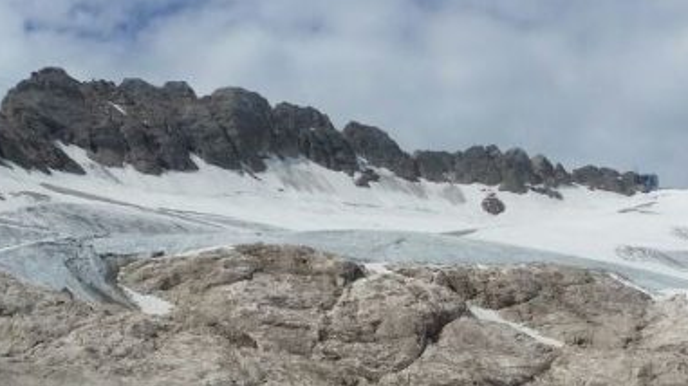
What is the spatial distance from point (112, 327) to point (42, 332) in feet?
7.09

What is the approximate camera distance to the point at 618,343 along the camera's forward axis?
45812 millimetres

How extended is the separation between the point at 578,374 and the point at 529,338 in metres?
3.85

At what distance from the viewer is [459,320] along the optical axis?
45094 millimetres

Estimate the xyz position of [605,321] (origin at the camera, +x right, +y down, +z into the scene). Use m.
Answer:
(11.20, 5.51, 47.88)

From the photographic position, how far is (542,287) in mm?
50850

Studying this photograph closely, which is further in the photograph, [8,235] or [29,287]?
[8,235]

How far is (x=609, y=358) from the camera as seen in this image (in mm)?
42347

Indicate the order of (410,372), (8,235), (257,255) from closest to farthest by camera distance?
(410,372), (257,255), (8,235)

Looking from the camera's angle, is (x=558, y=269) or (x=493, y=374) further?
(x=558, y=269)

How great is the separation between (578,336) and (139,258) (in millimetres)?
20802

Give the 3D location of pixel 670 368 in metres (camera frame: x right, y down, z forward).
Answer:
(12.15, 6.53, 41.37)

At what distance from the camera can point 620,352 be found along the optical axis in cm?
4290

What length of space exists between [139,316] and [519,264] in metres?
23.4

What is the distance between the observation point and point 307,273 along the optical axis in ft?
157

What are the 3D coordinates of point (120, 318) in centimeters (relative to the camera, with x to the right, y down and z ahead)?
(-715, 404, 3656)

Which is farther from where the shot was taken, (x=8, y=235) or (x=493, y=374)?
(x=8, y=235)

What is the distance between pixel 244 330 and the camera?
42.9 metres

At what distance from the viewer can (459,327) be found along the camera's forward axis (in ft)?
146

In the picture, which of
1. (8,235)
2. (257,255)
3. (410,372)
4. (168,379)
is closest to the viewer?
(168,379)

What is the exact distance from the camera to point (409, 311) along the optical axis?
146ft

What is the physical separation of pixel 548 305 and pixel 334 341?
36.9 ft

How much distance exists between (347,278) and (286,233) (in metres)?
24.1
